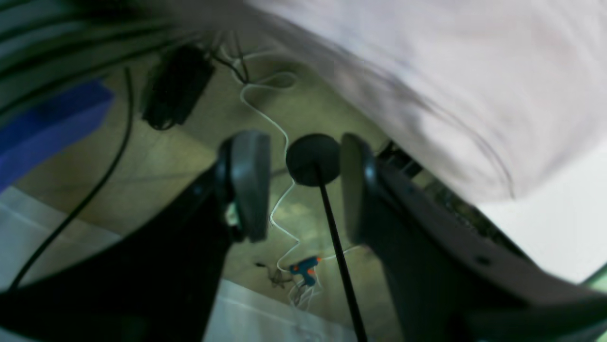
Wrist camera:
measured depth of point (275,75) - 786 mm
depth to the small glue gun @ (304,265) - 1272 mm
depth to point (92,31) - 195 mm
